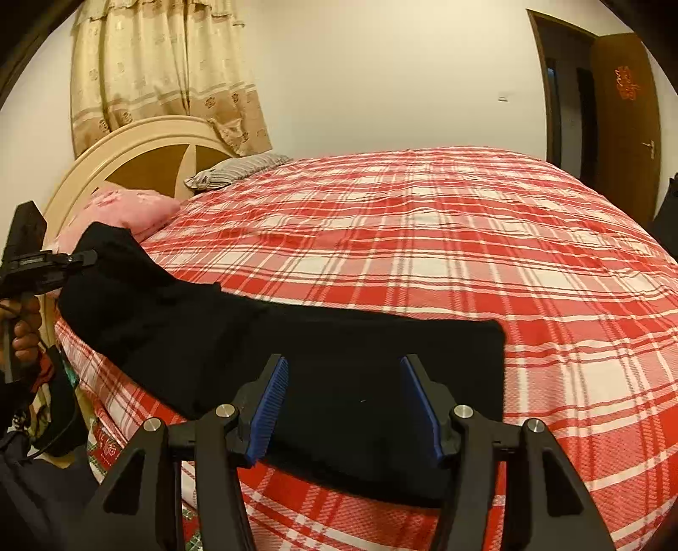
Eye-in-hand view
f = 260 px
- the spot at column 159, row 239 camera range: 67 centimetres
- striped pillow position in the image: column 237, row 168
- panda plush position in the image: No panda plush in view
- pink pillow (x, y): column 127, row 208
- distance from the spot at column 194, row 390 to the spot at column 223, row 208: 71 centimetres
